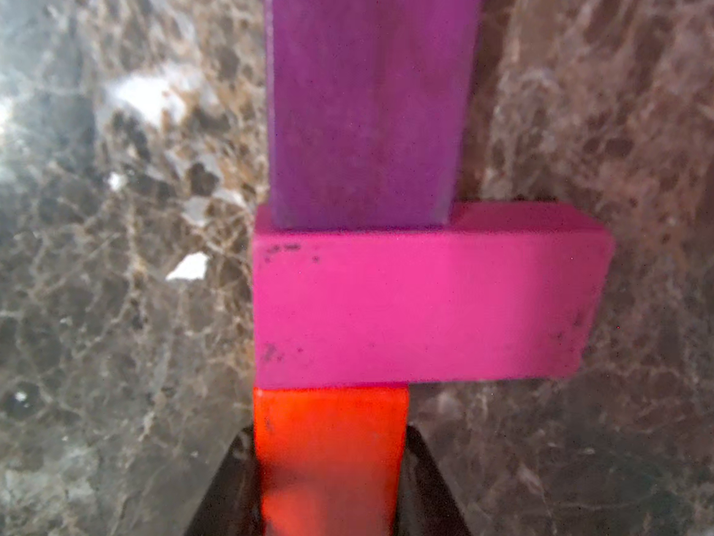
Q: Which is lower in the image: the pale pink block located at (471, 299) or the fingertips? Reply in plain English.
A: In the image, the fingertips appear lower than the pale pink block located at (471, 299).
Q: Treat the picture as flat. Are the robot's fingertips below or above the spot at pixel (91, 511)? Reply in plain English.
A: The robot's fingertips appear above the spot at pixel (91, 511) in the picture.
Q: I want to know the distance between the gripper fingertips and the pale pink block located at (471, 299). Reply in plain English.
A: approx 5.1 cm
